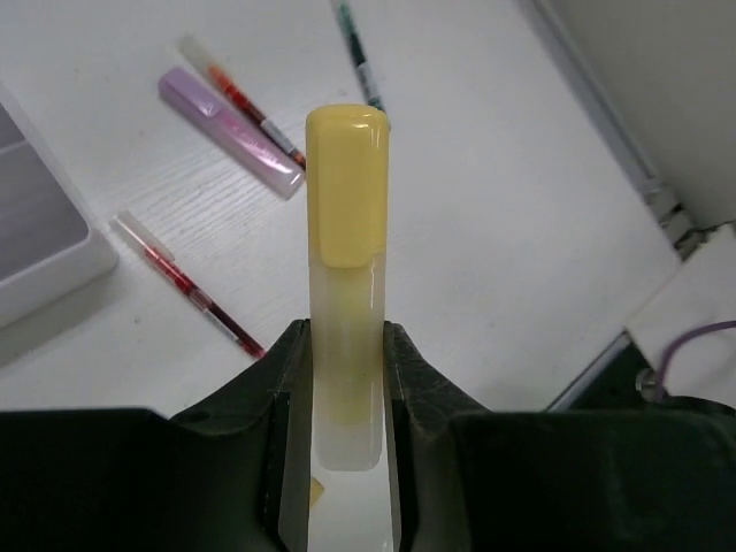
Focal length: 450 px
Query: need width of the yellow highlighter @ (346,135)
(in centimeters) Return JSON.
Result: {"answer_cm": 2.4}
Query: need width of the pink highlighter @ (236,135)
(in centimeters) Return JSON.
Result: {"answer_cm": 2.6}
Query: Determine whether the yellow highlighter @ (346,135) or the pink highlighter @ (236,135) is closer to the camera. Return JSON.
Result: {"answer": "yellow highlighter"}
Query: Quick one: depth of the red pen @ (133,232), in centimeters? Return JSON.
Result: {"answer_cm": 29.8}
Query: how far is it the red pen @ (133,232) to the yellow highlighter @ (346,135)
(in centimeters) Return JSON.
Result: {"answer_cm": 22.9}
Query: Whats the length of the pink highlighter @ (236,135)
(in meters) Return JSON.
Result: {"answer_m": 0.118}
